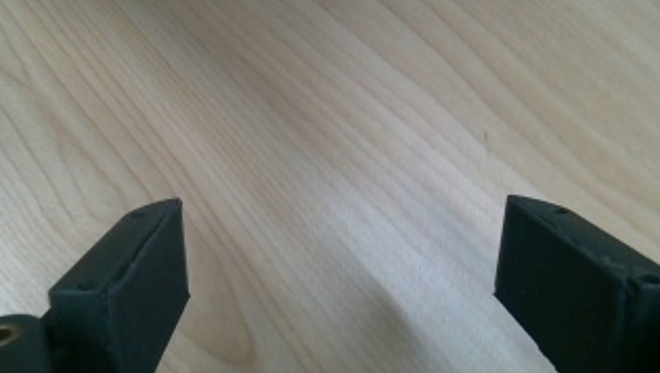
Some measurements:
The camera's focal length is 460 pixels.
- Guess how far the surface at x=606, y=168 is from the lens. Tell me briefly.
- I'd say 15.9 centimetres.
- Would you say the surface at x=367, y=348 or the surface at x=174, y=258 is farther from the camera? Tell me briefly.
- Probably the surface at x=367, y=348.
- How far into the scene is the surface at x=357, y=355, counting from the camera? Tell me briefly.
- It's 11.9 centimetres away.
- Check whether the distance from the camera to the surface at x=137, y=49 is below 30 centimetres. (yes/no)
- Yes
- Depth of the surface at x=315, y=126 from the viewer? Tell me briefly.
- Depth: 14.4 centimetres.
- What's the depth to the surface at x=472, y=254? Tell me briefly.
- 13.7 centimetres or so.
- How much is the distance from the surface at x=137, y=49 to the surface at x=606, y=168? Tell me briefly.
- Around 16.0 centimetres.
